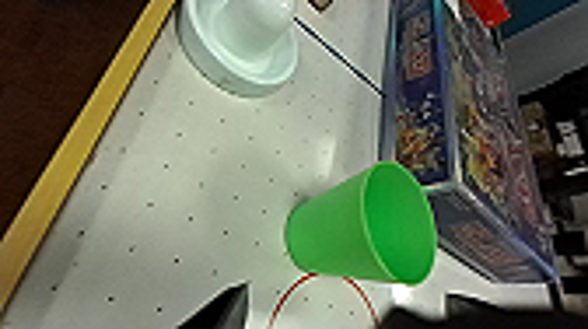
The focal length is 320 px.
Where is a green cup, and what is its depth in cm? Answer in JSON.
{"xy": [362, 232], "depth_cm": 17.3}
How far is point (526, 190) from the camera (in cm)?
42.1
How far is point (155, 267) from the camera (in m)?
0.179
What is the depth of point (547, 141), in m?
1.623
